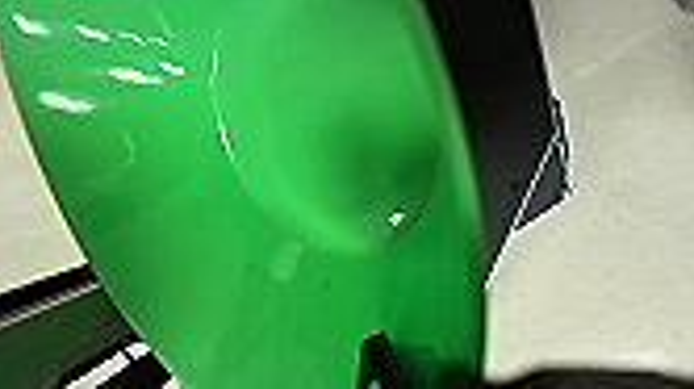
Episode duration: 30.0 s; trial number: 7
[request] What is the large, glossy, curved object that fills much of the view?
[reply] It looks like a green bowl or dish.
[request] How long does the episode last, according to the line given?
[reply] The episode lasts 30.0 s.
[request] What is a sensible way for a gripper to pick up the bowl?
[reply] Pinch it gently by the rim and keep it level while lifting.
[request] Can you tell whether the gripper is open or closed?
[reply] No, it isn't clear.
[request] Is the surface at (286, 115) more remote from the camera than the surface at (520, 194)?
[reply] Nope.
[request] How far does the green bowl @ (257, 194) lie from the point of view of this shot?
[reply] 197 mm.
